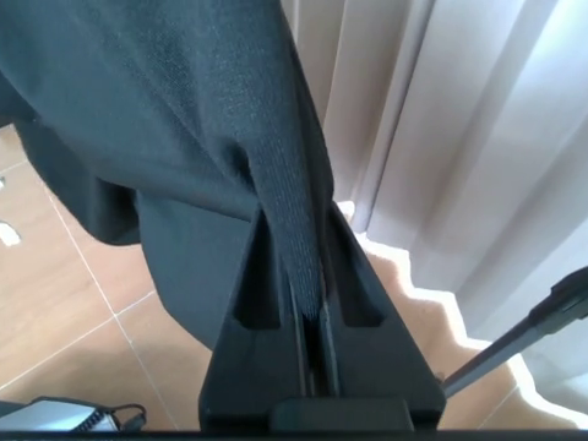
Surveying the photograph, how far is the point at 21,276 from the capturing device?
46.35 inches

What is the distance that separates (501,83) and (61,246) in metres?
1.31

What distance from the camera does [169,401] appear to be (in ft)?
3.37

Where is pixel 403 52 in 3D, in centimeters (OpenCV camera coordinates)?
(22.3, -34.6, 82.1)

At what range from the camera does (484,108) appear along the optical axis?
30.80 inches

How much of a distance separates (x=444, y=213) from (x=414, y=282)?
1.024ft

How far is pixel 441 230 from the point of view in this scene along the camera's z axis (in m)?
1.08

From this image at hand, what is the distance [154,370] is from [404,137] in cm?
90.8

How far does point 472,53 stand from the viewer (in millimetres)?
731

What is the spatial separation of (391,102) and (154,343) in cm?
91.0

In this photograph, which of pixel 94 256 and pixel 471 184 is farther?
pixel 94 256

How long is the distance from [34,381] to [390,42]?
3.999 ft

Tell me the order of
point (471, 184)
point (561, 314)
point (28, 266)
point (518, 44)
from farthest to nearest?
point (28, 266) > point (471, 184) > point (518, 44) > point (561, 314)

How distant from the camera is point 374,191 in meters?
1.17

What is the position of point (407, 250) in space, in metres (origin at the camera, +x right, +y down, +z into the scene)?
(0.357, 0.095, 1.278)

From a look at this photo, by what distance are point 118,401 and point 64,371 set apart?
0.18 metres

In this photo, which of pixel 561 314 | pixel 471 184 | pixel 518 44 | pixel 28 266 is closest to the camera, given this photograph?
pixel 561 314

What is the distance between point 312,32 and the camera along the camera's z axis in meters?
0.96

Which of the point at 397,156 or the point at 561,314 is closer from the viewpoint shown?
the point at 561,314

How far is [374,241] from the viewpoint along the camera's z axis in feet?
4.43

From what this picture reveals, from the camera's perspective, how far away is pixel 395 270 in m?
1.29

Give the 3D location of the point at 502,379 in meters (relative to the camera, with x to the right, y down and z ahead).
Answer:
(0.569, 0.434, 1.106)

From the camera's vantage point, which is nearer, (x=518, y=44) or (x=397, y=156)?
(x=518, y=44)
